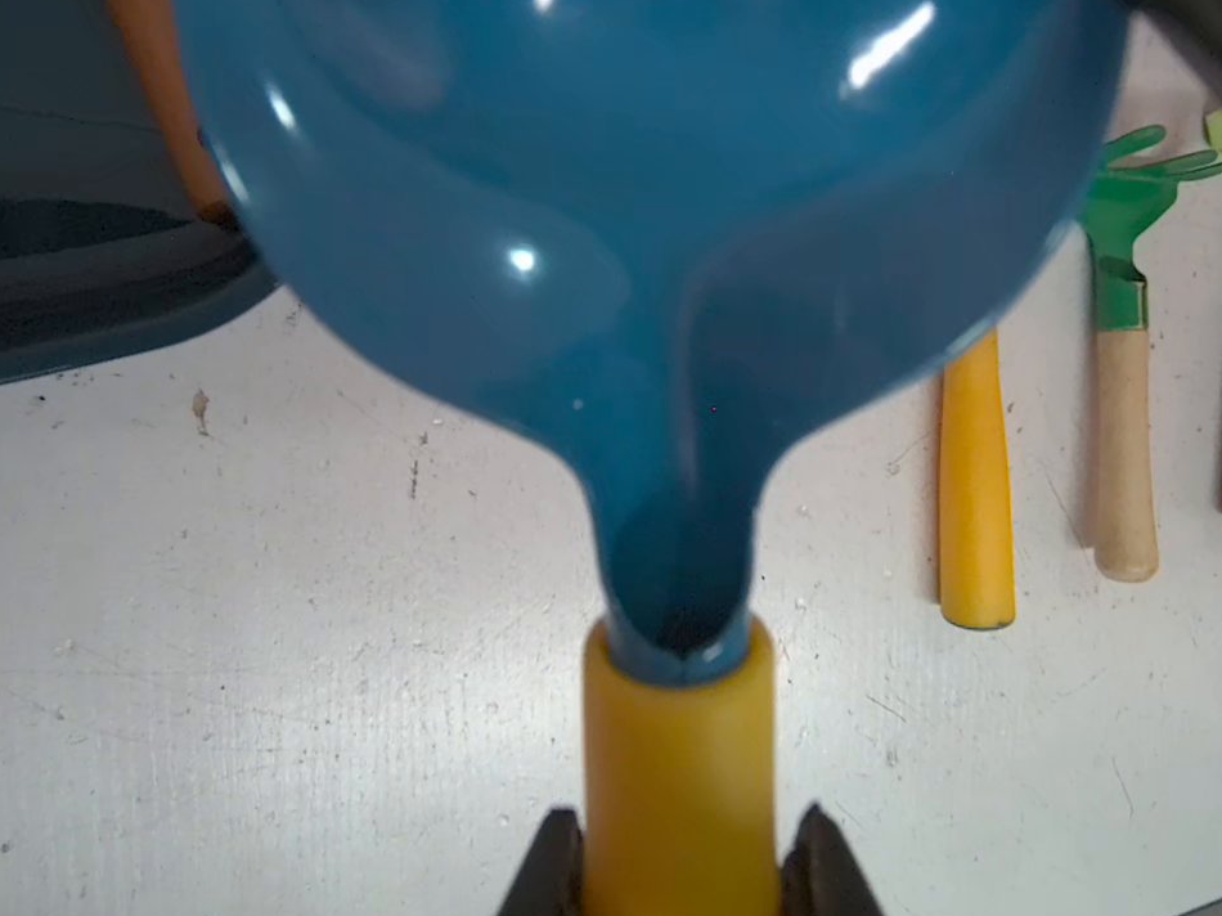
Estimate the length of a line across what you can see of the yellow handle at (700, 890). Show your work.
Real size ≈ 1.7 cm
Opposite edges: (583, 890), (778, 890)
Apparent size = 778 - 583 = 195 px
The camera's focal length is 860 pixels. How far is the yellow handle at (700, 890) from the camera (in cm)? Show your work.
Distance from the camera = focal length × real size / apparent size = 860 × 1.7 / 195 = 7.5 cm
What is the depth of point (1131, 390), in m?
0.324
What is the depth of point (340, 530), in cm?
23.9
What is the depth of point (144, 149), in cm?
21.4
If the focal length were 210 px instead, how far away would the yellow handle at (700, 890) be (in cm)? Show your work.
Distance from the camera = focal length × real size / apparent size = 210 × 1.7 / 195 = 1.8 cm
